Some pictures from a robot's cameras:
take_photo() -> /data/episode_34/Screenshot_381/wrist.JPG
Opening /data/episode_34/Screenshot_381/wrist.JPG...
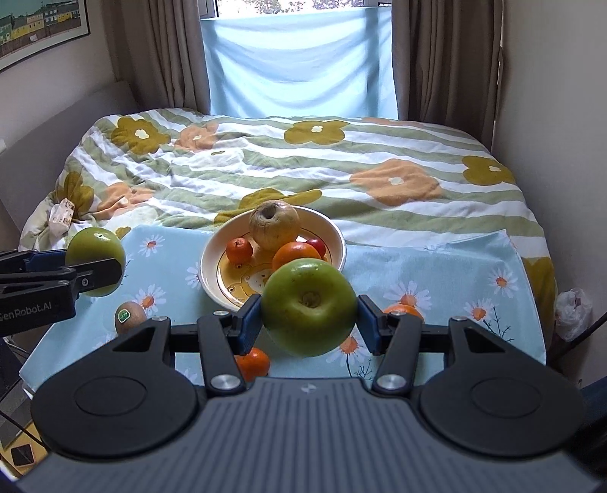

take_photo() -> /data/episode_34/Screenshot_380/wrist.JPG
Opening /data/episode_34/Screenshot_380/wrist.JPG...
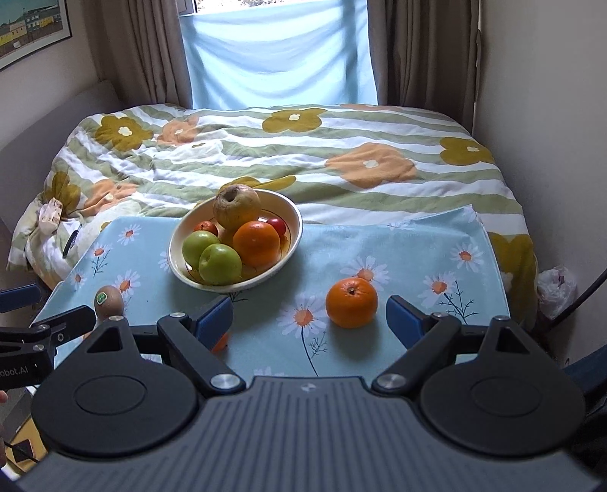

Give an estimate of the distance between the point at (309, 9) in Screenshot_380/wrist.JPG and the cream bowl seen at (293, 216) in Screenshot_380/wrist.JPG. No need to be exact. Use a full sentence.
The real-world distance between the point at (309, 9) in Screenshot_380/wrist.JPG and the cream bowl seen at (293, 216) in Screenshot_380/wrist.JPG is approximately 138 centimetres.
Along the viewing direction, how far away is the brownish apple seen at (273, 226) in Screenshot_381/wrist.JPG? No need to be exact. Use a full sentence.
The estimated depth of the brownish apple seen at (273, 226) in Screenshot_381/wrist.JPG from the camera is 37 centimetres.
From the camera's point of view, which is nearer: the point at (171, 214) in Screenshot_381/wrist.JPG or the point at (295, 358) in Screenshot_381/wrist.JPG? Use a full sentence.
Between the point at (171, 214) in Screenshot_381/wrist.JPG and the point at (295, 358) in Screenshot_381/wrist.JPG, the one more in the foreground is the point at (295, 358) in Screenshot_381/wrist.JPG.
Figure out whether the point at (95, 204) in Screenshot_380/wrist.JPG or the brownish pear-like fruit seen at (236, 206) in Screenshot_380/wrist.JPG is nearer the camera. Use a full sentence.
The nearer to the camera, of the brownish pear-like fruit seen at (236, 206) in Screenshot_380/wrist.JPG and the point at (95, 204) in Screenshot_380/wrist.JPG, is the brownish pear-like fruit seen at (236, 206) in Screenshot_380/wrist.JPG.
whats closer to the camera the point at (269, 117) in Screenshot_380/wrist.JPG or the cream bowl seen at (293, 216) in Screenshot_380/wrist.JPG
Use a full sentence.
Of the two, the point at (269, 117) in Screenshot_380/wrist.JPG and the cream bowl seen at (293, 216) in Screenshot_380/wrist.JPG, the one nearest the camera is the cream bowl seen at (293, 216) in Screenshot_380/wrist.JPG.
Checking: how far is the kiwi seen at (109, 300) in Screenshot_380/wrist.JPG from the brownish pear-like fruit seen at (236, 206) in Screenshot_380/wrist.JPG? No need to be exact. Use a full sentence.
Measured in 3D, the distance from the kiwi seen at (109, 300) in Screenshot_380/wrist.JPG to the brownish pear-like fruit seen at (236, 206) in Screenshot_380/wrist.JPG is 23 centimetres.
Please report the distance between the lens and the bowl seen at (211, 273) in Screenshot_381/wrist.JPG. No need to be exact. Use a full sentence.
Measured from the camera, the bowl seen at (211, 273) in Screenshot_381/wrist.JPG is 37 centimetres away.
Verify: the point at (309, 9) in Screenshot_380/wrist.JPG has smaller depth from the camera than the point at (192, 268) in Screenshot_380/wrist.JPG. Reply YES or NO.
NO
